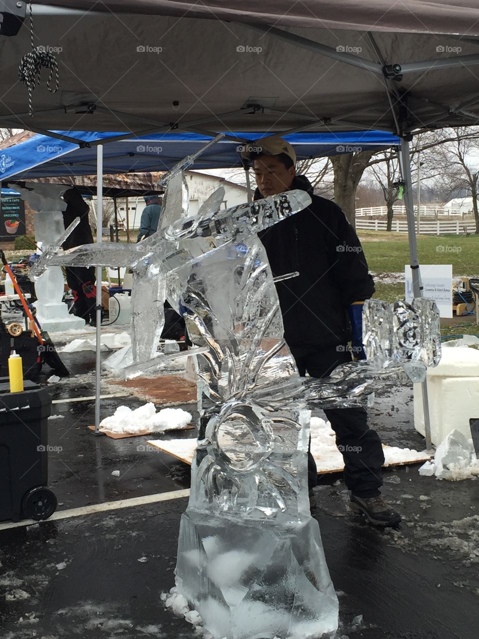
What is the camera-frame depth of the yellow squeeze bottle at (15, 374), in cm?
365.8
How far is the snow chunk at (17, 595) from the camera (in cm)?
289.8
